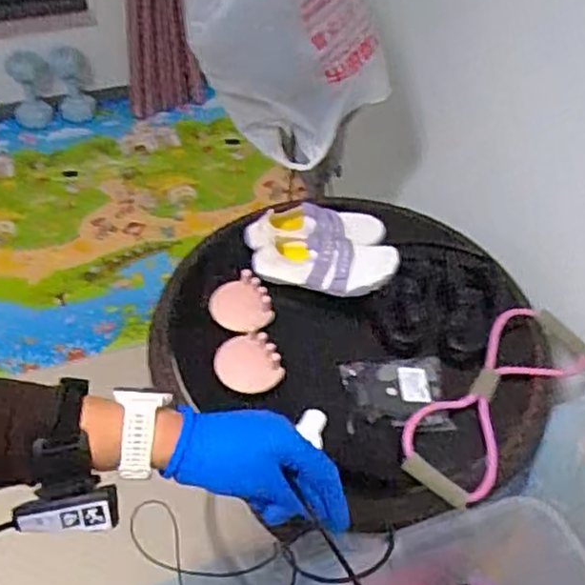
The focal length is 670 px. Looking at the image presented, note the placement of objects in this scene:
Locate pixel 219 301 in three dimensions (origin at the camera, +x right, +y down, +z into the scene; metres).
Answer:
(-0.115, 0.014, 1.052)

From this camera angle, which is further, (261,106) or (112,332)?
(112,332)

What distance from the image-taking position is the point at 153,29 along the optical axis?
2.042 meters

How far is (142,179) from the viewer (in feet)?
6.578

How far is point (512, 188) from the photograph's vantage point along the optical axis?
142.5 cm

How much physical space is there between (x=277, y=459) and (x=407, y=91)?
2.740 feet

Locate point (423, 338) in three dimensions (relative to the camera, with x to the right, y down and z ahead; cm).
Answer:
(20.3, 7.2, 104.9)

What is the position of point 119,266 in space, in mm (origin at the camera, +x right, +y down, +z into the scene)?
(-465, -71, 1794)

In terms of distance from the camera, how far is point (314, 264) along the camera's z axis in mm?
1082

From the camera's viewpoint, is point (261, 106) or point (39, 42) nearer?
point (261, 106)

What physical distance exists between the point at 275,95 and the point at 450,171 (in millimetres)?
469

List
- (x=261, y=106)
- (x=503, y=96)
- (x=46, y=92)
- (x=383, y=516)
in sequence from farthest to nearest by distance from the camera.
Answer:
(x=46, y=92) → (x=503, y=96) → (x=261, y=106) → (x=383, y=516)

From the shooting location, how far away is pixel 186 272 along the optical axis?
1091 millimetres

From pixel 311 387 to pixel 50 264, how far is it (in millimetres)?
1087

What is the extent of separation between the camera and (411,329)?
1054 mm

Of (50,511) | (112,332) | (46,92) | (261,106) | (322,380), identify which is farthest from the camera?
(46,92)

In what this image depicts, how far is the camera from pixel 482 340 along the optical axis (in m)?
1.048

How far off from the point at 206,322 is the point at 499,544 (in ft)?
1.711

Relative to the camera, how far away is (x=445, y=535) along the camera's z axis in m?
0.889

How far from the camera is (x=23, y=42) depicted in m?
1.768

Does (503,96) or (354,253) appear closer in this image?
(354,253)

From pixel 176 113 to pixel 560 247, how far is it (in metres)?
1.377

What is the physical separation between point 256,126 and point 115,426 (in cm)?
79.0
